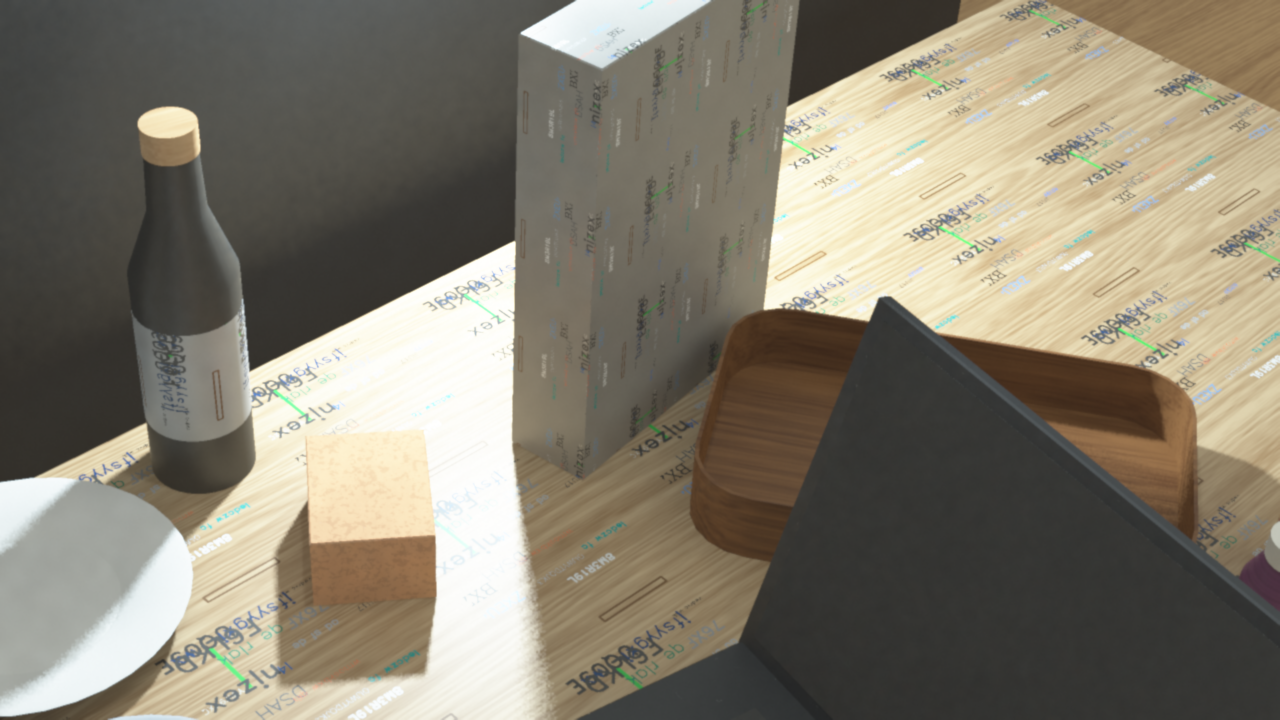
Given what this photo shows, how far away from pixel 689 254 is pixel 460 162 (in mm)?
280

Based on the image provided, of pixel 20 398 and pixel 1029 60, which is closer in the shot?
pixel 20 398

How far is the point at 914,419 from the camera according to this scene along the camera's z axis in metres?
0.966

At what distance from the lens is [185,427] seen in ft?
3.704

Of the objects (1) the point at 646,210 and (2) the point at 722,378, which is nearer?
(1) the point at 646,210

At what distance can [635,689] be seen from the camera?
1061mm

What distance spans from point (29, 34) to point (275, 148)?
0.204m

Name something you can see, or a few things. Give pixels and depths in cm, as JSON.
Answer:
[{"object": "box", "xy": [639, 208], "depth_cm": 110.5}]

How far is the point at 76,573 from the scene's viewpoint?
1.100 metres

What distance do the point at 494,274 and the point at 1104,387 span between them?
40.1 centimetres

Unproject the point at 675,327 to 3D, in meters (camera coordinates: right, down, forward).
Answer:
(0.021, -0.019, 1.202)

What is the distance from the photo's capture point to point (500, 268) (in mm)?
1347

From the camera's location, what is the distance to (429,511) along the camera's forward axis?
1.091 metres

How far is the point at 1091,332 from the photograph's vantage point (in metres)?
1.327

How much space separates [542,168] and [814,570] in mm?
256

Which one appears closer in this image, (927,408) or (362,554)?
(927,408)

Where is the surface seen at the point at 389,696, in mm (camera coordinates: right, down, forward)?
(-130, 174, 1049)

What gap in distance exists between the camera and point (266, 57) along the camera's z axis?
122.6 cm
